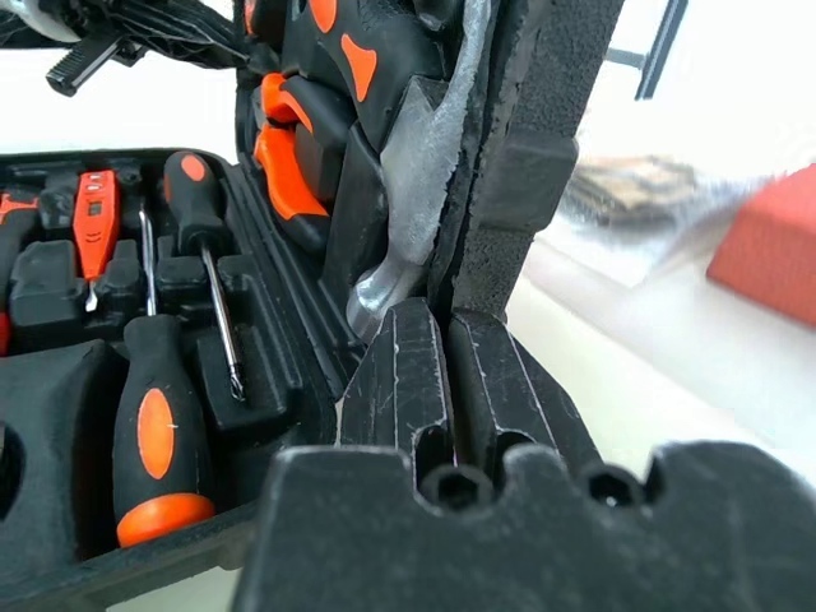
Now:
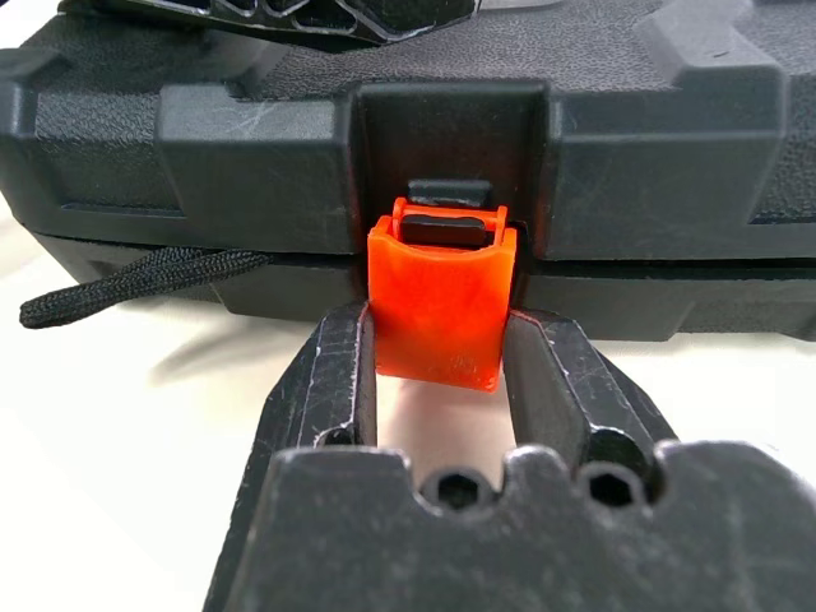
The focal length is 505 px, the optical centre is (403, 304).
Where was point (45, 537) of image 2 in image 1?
out of view
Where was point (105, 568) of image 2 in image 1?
out of view
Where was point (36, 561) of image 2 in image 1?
out of view
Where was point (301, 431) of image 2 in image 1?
on the gripper
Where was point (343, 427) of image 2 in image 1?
on the gripper
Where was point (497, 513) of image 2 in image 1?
on the gripper
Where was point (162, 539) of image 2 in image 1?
out of view
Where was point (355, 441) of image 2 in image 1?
on the gripper
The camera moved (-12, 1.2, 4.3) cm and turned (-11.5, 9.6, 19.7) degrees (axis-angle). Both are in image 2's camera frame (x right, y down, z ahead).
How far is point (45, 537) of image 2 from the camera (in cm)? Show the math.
Match in image 1: out of view, so can't triangulate
Depth by eye: about 11.5 cm
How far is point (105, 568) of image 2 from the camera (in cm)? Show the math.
Match in image 1: out of view, so can't triangulate
Depth by eye: about 11.0 cm
